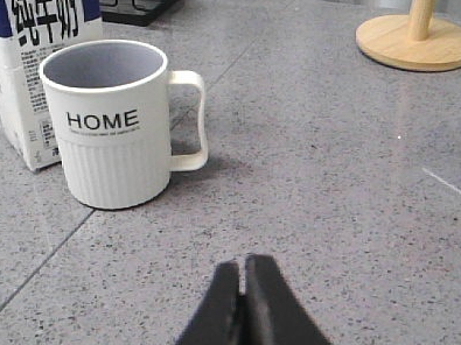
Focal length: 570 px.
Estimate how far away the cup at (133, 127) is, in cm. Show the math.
Physical size ≈ 11.6 cm
Opposite edges: (112, 40), (151, 198)
Size in pixels = √((151 - 112)² + (198 - 40)²) = 163 px
Distance from the camera = focal length · physical size / size in pixels = 570 · 11.6 / 163 = 40.6 cm
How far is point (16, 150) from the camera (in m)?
0.463
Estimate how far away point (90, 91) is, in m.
0.347
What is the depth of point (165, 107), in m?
0.384
